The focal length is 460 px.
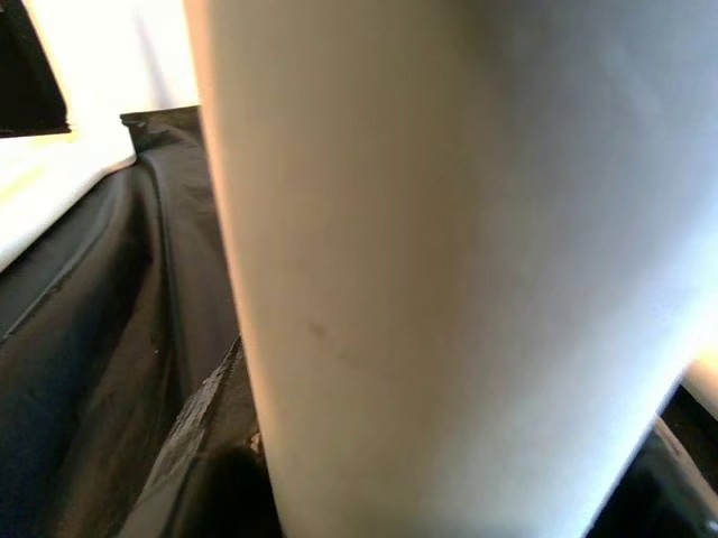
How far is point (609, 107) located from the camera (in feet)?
0.134

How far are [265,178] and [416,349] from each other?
0.026 m

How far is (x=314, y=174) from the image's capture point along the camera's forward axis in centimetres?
4.7

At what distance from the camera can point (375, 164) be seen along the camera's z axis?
0.044m

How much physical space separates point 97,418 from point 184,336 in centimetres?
4.9

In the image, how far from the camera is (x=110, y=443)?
16.6cm

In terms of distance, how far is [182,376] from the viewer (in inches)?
7.47

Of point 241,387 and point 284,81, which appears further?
point 241,387

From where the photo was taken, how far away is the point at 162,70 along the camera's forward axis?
0.583m

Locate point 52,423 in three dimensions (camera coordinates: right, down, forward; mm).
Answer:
(-119, 61, 170)

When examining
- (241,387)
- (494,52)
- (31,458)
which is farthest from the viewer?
(31,458)

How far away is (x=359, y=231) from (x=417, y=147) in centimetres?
1.1

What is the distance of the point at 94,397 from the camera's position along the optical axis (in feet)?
0.602

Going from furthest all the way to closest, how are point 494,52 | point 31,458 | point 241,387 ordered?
point 31,458 > point 241,387 > point 494,52

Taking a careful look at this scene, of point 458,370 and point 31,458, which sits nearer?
point 458,370

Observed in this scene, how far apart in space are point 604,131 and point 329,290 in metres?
0.032

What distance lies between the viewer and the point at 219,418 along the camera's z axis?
2.44 inches

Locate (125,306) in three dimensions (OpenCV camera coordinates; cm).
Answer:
(-12.3, 2.2, 23.0)

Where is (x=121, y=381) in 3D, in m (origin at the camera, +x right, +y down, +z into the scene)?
(-0.103, 0.051, 0.191)

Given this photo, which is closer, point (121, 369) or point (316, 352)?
point (316, 352)

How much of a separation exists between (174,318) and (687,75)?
222 millimetres

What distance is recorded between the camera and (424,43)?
3.9 cm
